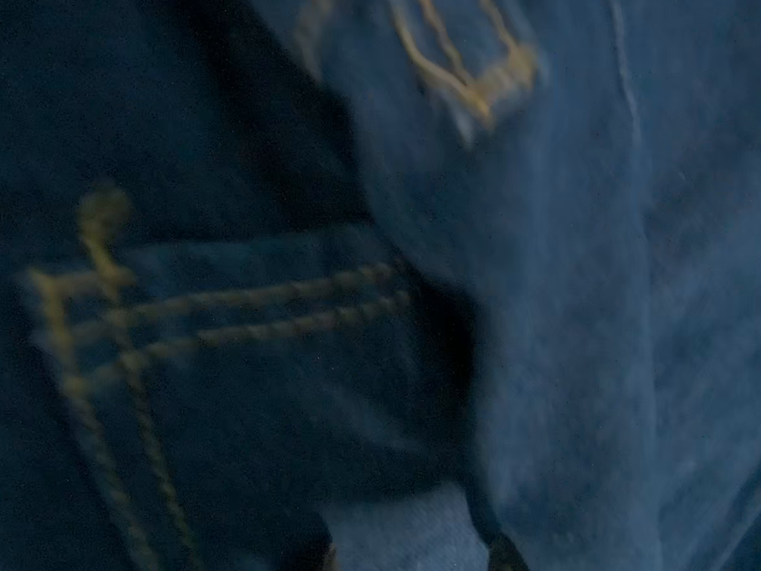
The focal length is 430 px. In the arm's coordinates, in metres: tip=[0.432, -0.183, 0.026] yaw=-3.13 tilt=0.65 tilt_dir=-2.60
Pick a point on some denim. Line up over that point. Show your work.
Denim: pixel (306, 273)
Where the gripper would land: (400, 542)
Offset right in the image ≈ -0.018 m
Offset up in the image ≈ 0.057 m
Image right, in the arm's axes = (cos(yaw), sin(yaw)) = (cos(-3.13), sin(-3.13)) = (-1.000, -0.012)
Image up, in the arm's axes = (-sin(yaw), cos(yaw)) = (0.012, -1.000)
Move = offset right × image right + offset up × image up = -0.018 × (-1.000, -0.012) + 0.057 × (0.012, -1.000) = (0.019, -0.057) m
Goal = tip + move = (0.432, -0.183) + (0.019, -0.057) = (0.451, -0.240) m
Distance to move = √(0.019² + (-0.057)²) = 0.060 m
Already lined up (within 0.02 m)? 0.060 ≥ 0.02, so no
